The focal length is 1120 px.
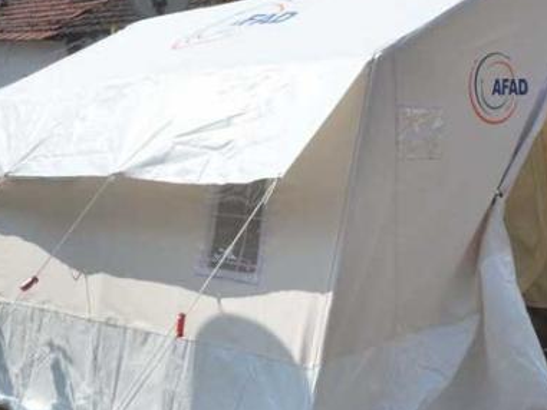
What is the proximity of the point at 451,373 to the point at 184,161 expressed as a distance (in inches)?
67.0

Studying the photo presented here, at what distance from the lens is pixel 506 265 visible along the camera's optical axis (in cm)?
576

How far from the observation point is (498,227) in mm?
5801

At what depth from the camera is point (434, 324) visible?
5.67 m

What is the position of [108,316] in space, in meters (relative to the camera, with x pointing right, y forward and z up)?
(-0.93, 6.26, -0.63)

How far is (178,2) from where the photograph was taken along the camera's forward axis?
398 inches

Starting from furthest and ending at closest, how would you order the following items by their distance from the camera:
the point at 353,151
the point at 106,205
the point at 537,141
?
the point at 537,141
the point at 106,205
the point at 353,151

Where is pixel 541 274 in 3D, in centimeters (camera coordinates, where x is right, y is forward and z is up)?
(186, 791, -48)

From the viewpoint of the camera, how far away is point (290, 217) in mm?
5485

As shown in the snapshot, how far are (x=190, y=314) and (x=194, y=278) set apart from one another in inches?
7.8

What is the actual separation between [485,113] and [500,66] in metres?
0.29

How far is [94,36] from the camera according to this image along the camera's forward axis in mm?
16383

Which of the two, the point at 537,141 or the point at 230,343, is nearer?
the point at 230,343

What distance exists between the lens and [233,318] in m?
5.57

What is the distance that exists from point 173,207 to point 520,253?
2.90m

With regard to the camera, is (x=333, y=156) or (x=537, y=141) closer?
(x=333, y=156)

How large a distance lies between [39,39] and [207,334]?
38.5ft

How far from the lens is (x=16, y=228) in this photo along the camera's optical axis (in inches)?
278

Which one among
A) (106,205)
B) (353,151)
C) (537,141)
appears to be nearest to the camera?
(353,151)

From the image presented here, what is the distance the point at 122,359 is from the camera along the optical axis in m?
6.15

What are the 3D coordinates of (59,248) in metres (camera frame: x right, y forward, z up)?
(-1.29, 6.65, -0.26)

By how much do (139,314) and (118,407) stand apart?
0.52 meters
